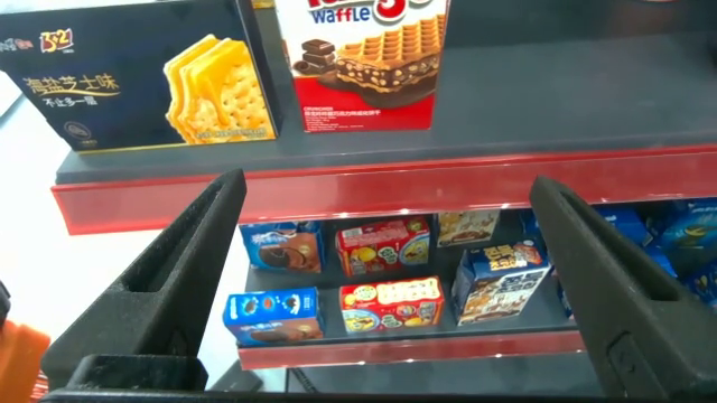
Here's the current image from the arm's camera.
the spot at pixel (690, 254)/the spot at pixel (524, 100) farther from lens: spot at pixel (690, 254)
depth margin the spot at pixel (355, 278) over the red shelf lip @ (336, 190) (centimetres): 34
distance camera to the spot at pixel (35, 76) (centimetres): 22
